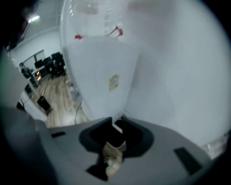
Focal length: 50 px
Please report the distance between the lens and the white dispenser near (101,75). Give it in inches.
approx. 5.7 inches
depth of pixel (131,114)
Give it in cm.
approx. 50.8 centimetres
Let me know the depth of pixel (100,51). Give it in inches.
approx. 4.2 inches
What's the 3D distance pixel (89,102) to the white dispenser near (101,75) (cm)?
approx. 9.0 centimetres
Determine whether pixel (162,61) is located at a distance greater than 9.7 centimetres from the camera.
yes
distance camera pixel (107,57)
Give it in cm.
approx. 12.8 centimetres
